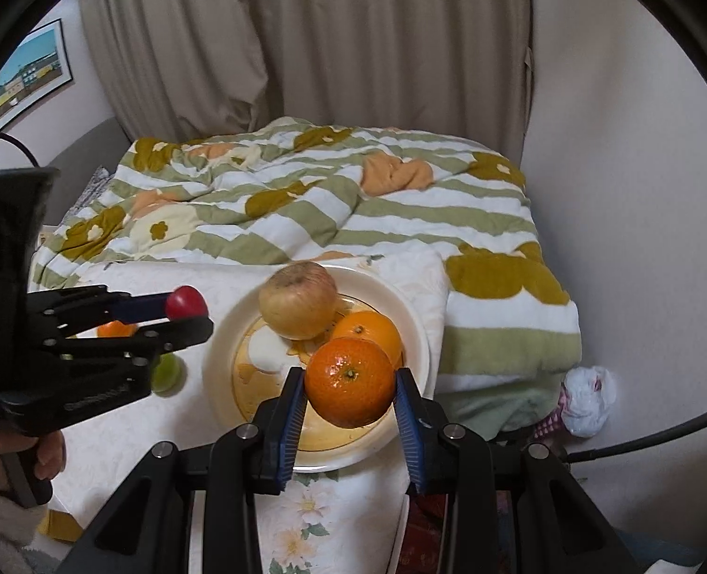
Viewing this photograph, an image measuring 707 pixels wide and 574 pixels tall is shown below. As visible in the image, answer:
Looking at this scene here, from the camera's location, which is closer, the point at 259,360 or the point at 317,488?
the point at 317,488

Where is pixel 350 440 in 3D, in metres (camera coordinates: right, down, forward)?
(-0.002, 0.122, 0.207)

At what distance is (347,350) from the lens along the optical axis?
107 mm

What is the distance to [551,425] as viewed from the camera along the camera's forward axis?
0.513 metres

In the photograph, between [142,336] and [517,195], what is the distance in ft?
2.847

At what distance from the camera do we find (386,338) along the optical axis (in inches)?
8.59

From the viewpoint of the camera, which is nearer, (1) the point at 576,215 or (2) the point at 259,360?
(2) the point at 259,360

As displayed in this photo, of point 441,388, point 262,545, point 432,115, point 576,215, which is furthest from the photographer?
point 432,115

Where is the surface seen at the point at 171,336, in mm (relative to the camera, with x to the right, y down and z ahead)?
(-102, 26, 137)

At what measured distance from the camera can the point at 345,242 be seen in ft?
2.120

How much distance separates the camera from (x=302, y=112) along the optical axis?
1.187 m

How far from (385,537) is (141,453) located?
25.0 centimetres

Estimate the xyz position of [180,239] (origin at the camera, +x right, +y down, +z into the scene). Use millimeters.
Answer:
(-500, -144, 720)

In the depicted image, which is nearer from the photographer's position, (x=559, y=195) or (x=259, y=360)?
(x=259, y=360)

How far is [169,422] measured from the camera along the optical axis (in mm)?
225

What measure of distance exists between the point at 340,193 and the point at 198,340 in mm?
612

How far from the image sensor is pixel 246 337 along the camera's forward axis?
277 millimetres

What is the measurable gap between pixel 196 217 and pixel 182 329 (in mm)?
728

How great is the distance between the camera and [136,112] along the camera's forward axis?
106.3 centimetres

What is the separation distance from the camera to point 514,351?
1.230ft

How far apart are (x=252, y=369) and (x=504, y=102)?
1.357m

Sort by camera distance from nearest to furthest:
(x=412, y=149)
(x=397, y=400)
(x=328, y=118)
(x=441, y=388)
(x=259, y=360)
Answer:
(x=397, y=400) → (x=259, y=360) → (x=441, y=388) → (x=412, y=149) → (x=328, y=118)

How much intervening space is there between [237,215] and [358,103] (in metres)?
0.838
